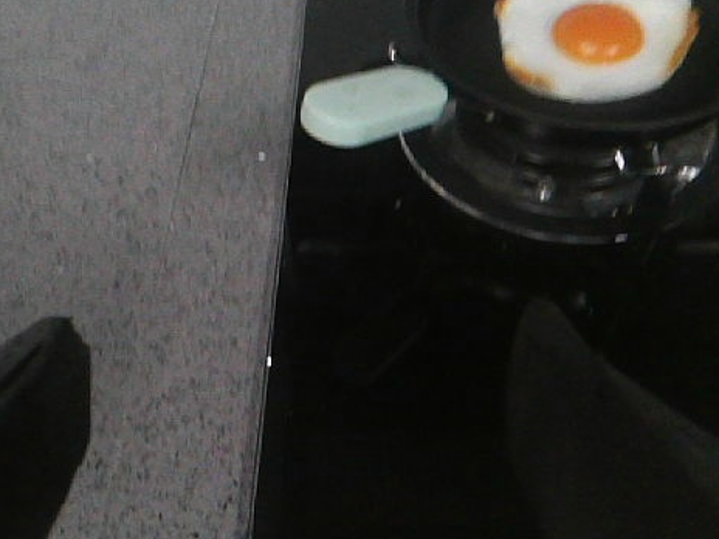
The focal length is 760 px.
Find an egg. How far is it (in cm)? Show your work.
Pixel: (598, 31)
Opposite edges: (501, 38), (697, 25)
Size in the image = √((697 - 501)² + (38 - 25)²) = 196 px
True size ≈ 9.0 cm
Distance = focal length × true size / size in the image = 760 × 9.0 / 196 = 34.9 cm
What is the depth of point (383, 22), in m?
0.483
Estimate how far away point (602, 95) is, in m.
0.330
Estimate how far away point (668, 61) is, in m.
0.339
